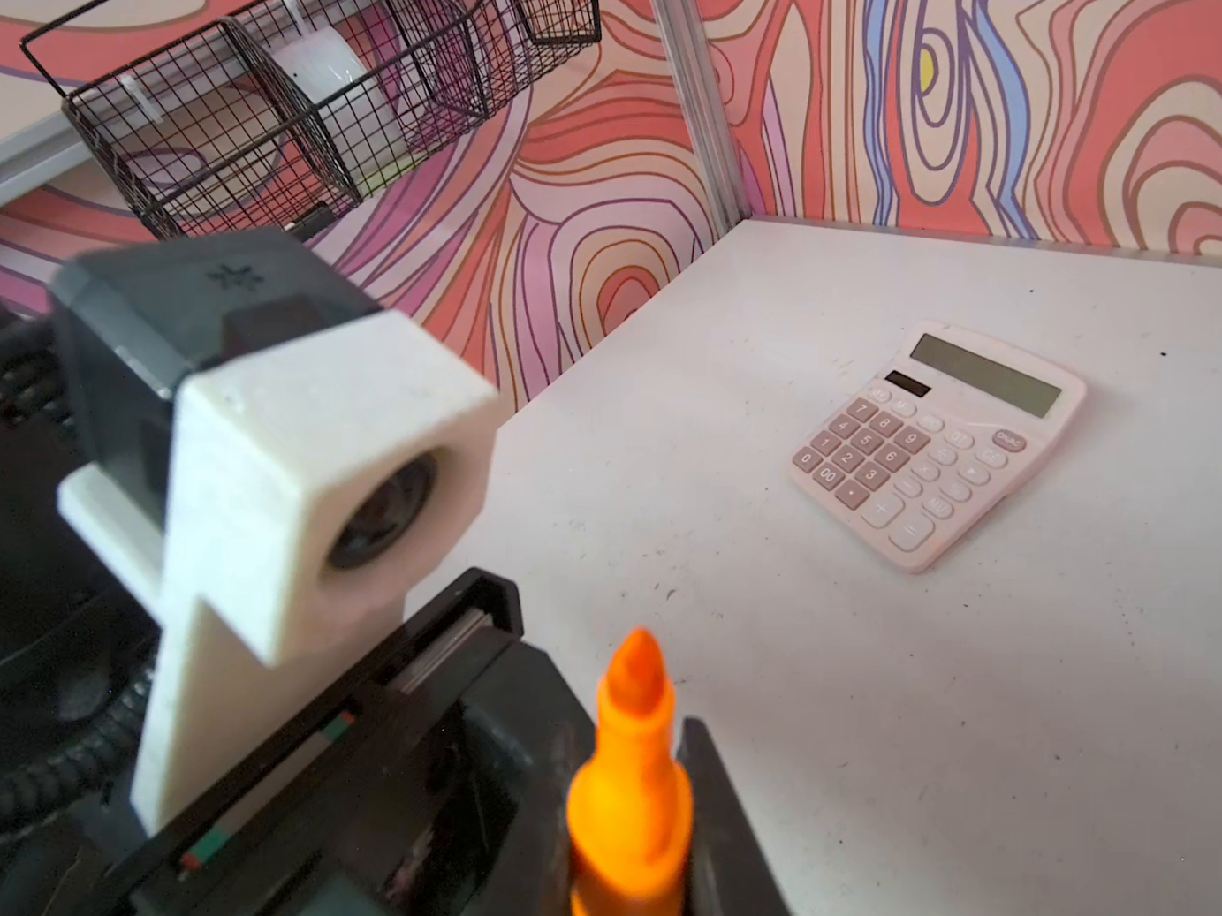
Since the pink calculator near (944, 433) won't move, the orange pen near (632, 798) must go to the right in the image to meet it.
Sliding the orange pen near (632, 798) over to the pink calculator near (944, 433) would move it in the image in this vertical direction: up.
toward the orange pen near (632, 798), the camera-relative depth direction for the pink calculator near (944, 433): closer
